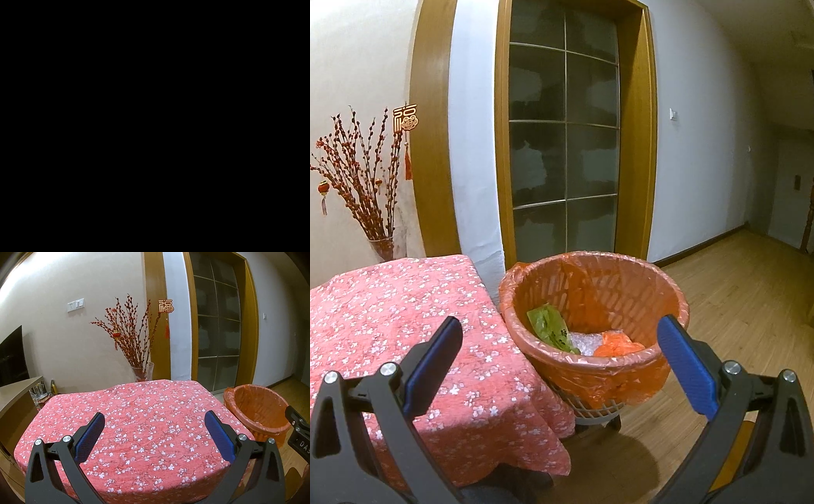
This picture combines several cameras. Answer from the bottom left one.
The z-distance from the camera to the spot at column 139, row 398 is forty-one centimetres.
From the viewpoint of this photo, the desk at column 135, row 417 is thirty-two centimetres away.
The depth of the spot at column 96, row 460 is eighteen centimetres.
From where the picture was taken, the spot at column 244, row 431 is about twenty-two centimetres away.
